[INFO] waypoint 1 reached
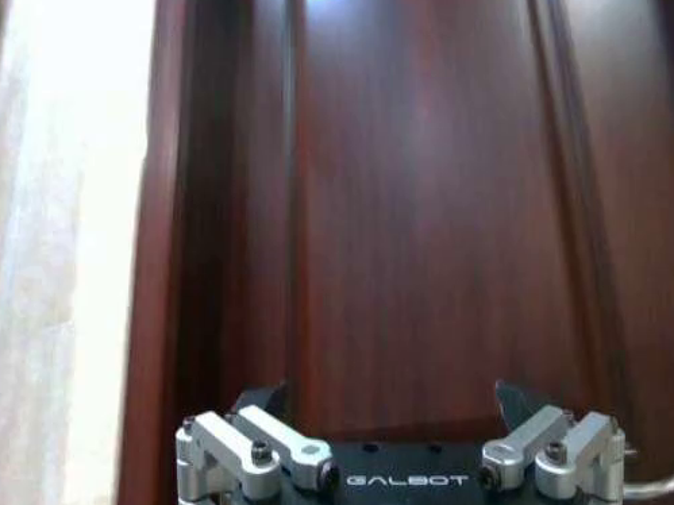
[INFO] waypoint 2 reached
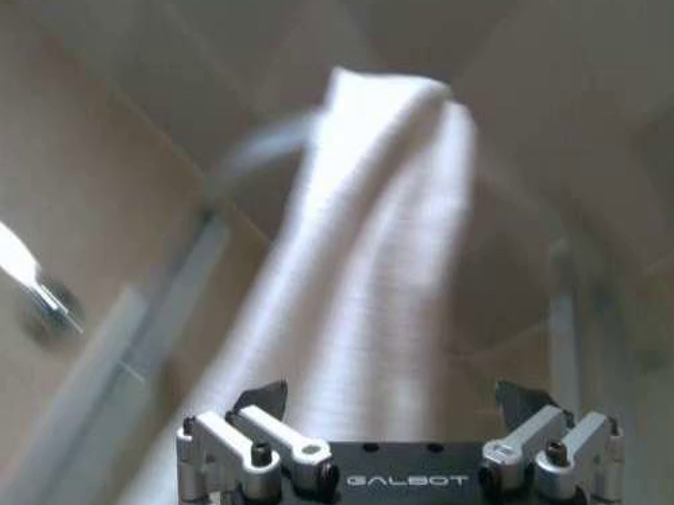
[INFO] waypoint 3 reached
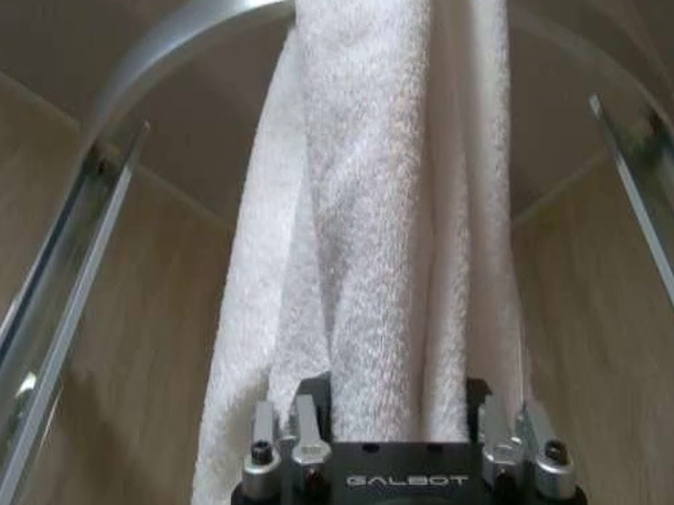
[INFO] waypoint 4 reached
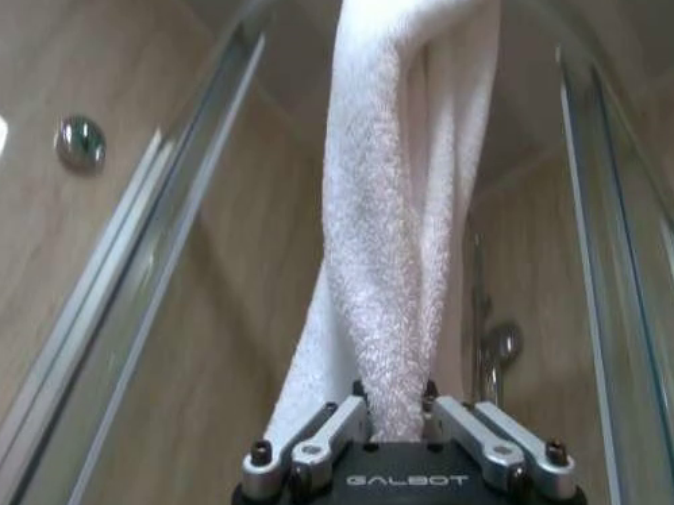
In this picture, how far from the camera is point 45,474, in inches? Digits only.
18.6
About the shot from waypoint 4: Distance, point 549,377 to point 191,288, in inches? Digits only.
33.8
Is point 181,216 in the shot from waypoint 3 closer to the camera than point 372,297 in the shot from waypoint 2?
No
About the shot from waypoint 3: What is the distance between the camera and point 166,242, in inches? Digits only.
39.6
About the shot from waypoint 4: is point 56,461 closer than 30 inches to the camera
Yes
